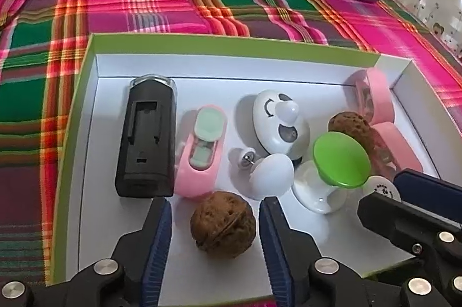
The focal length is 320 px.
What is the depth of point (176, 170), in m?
0.144
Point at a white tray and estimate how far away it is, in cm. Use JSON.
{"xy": [92, 106], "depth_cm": 17.7}
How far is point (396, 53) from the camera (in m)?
0.297
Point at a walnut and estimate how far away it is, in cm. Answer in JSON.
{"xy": [223, 223], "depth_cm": 11.0}
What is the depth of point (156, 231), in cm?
9.5
